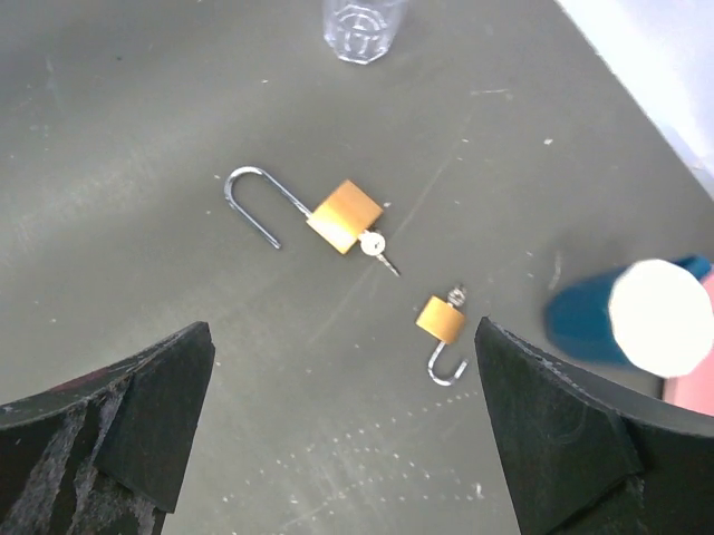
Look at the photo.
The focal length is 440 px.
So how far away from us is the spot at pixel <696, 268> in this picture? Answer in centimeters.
33.8 centimeters.
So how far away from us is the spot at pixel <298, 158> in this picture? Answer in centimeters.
41.6 centimeters.
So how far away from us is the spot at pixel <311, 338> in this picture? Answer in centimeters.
39.2 centimeters.
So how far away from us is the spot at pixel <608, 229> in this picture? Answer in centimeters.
44.6 centimeters.
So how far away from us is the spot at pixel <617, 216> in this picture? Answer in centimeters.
44.9 centimeters.
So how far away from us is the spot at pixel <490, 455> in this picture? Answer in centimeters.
39.6 centimeters.
